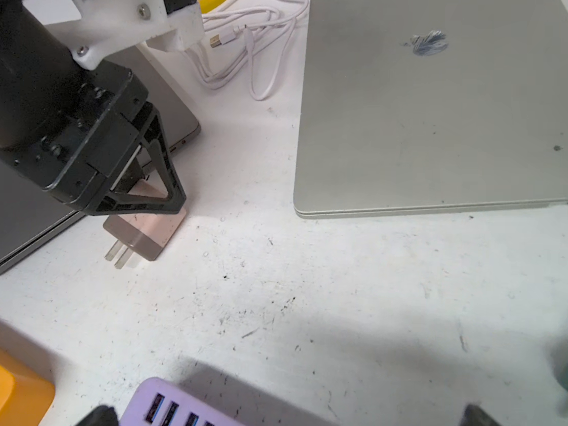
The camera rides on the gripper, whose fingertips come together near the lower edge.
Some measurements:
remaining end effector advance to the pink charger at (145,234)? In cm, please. 15.7 centimeters
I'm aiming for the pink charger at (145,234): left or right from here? left
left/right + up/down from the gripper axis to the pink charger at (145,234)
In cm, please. 9.9 centimeters left; 2.7 centimeters down
